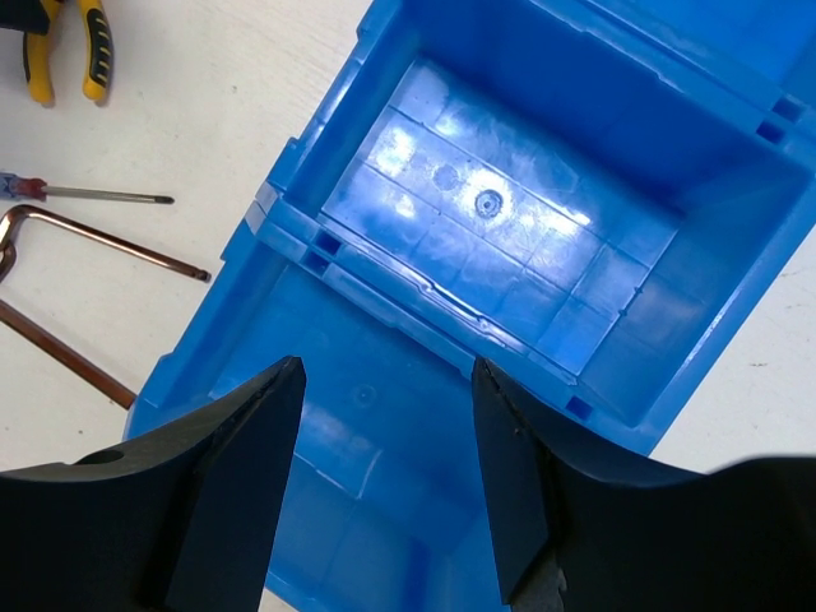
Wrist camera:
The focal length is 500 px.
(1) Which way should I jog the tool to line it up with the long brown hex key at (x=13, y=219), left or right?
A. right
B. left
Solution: B. left
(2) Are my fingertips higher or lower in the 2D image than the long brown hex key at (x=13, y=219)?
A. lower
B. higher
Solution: A. lower
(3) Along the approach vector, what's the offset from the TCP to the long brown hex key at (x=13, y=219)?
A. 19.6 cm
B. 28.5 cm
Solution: A. 19.6 cm
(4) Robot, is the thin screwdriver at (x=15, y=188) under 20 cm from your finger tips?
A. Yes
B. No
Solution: B. No
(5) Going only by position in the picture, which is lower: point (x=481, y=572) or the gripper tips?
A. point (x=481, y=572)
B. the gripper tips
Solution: A. point (x=481, y=572)
